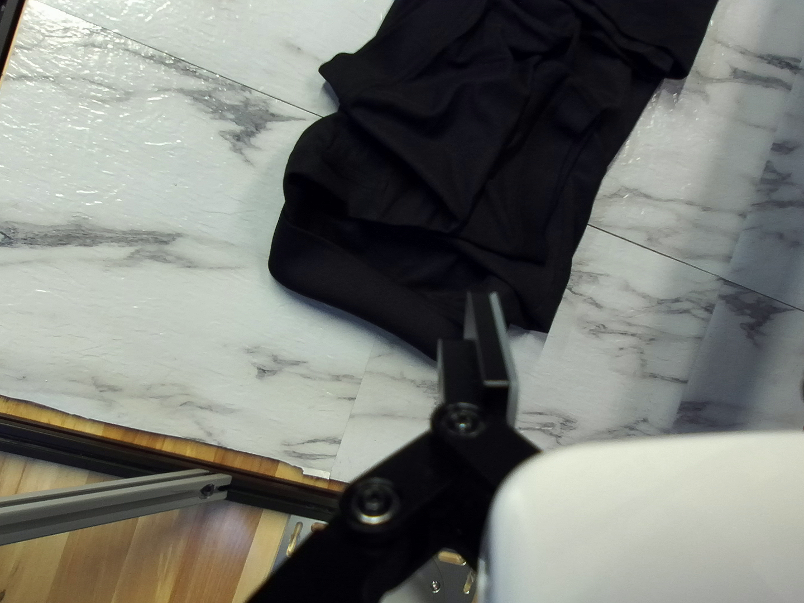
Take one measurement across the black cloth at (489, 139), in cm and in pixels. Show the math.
True span ≈ 24.3 cm
Edges: (328, 62), (596, 190)
Span in the image = √((596 − 328)² + (190 − 62)²) = 297 px
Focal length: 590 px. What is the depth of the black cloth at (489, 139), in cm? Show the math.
Distance = focal length × true span ÷ span in the image = 590 × 24.3 ÷ 297 = 48.3 cm
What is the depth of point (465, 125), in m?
0.455
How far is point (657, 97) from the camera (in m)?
0.527
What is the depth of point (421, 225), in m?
0.451
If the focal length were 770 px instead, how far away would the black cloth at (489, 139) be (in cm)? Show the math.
Distance = focal length × true span ÷ span in the image = 770 × 24.3 ÷ 297 = 63.0 cm
